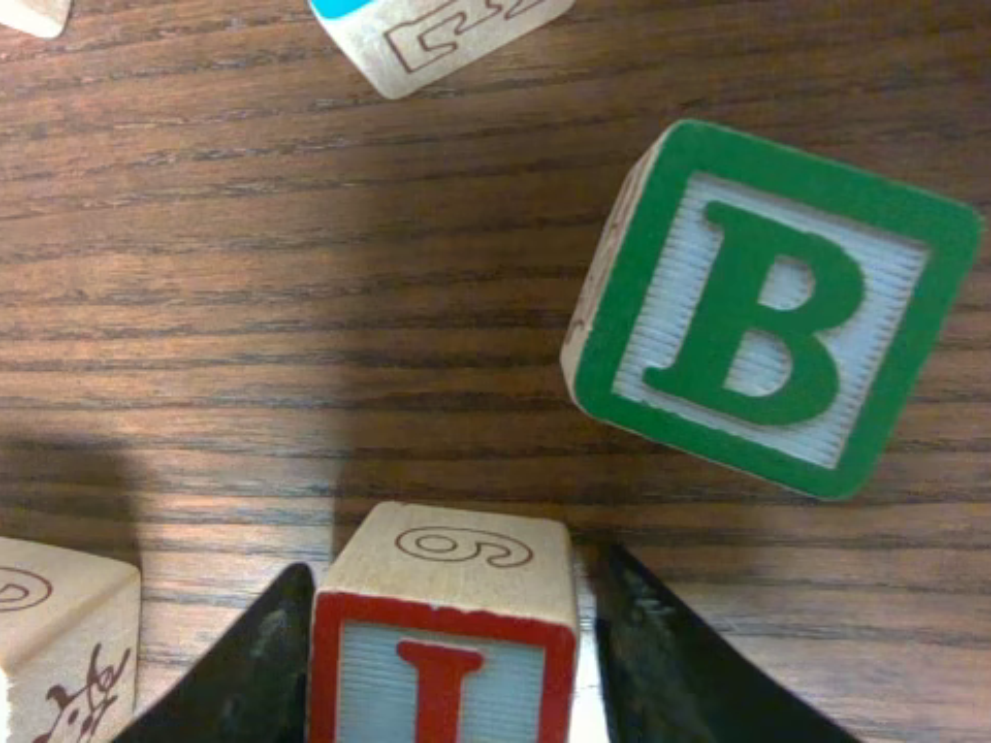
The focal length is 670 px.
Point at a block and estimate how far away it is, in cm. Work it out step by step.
Location: (781, 265)
Opposite edges: (714, 458), (818, 158)
Size in the image = √((818 - 714)² + (458 - 158)²) = 318 px
Actual size ≈ 3.0 cm
Depth = focal length × actual size / size in the image = 670 × 3.0 / 318 = 6.3 cm
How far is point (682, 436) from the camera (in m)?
0.066
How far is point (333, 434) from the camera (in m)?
0.104
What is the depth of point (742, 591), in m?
0.098
